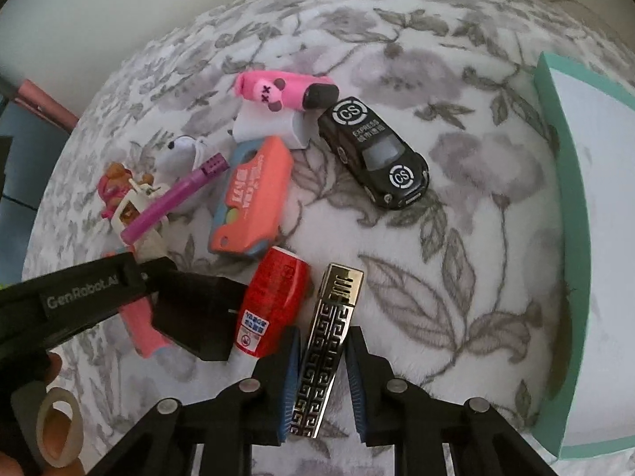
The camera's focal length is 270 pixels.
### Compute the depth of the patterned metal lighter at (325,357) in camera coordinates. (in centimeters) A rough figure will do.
11 cm, roughly.

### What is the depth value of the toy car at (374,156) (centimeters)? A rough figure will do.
12 cm from the camera.

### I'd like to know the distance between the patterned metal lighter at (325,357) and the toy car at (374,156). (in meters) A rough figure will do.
I'd say 0.09 m.

